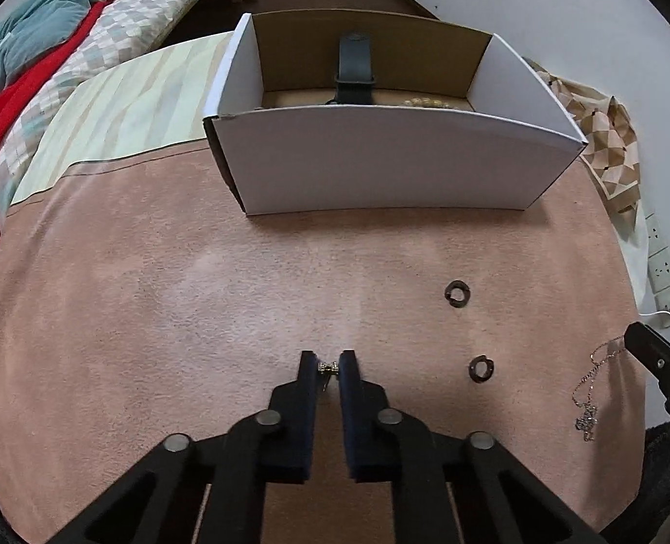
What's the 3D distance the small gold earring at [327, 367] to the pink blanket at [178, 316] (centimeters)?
~7.5cm.
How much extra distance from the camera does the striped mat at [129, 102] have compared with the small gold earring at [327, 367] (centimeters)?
~6.8cm.
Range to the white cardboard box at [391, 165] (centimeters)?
~12.2cm.
